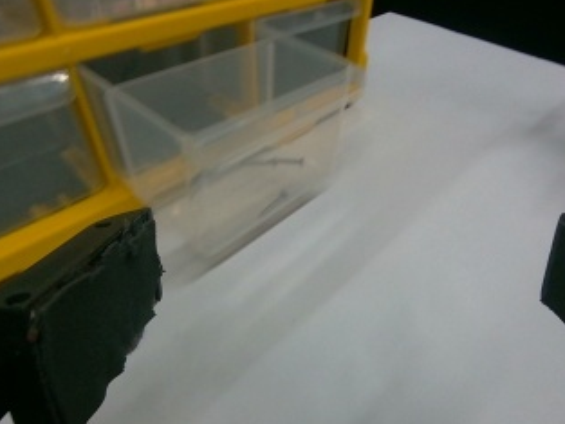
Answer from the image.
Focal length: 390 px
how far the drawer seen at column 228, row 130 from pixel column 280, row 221 11.1 centimetres
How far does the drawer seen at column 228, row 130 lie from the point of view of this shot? 17.7 centimetres
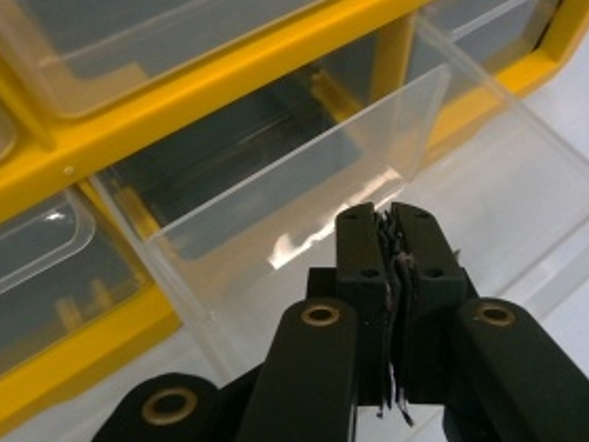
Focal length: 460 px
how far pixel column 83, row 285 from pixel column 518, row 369 15.3 centimetres
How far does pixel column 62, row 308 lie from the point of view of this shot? 17.4 centimetres
